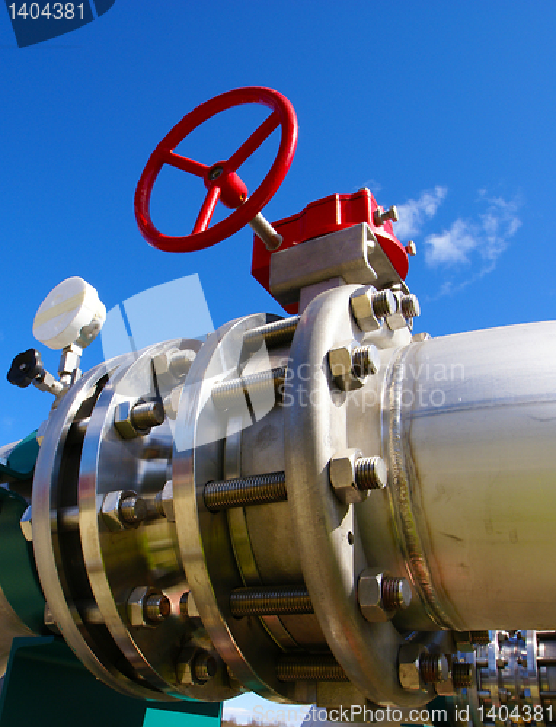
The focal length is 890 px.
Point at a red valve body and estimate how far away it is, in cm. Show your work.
Position in the image: (326, 224)
Edges: (253, 244), (389, 220)
Size in the image = √((389 − 253)² + (244 − 220)²) = 138 px
Physical size ≈ 16.1 cm
Distance from the camera = focal length × physical size / size in the image = 890 × 16.1 / 138 = 103.8 cm
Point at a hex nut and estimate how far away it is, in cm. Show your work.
Position in the image: (345, 477)
Edges: (342, 452), (350, 503)
Size in the image = √((350 − 342)² + (503 − 452)²) = 52 px
Physical size ≈ 3.9 cm
Distance from the camera = focal length × physical size / size in the image = 890 × 3.9 / 52 = 66.8 cm
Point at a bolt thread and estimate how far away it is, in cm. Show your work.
Position in the image: (245, 492)
Edges: (204, 497), (284, 484)
Size in the image = √((284 − 204)² + (497 − 484)²) = 81 px
Physical size ≈ 6.7 cm
Distance from the camera = focal length × physical size / size in the image = 890 × 6.7 / 81 = 73.6 cm
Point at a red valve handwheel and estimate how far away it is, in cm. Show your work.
Position in the image: (220, 170)
Edges: (152, 244), (286, 98)
Size in the image = √((286 − 152)² + (244 − 98)²) = 198 px
Physical size ≈ 21.4 cm
Distance from the camera = focal length × physical size / size in the image = 890 × 21.4 / 198 = 96.2 cm
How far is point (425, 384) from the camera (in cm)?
75.0
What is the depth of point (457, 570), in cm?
70.4
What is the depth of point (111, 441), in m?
0.826
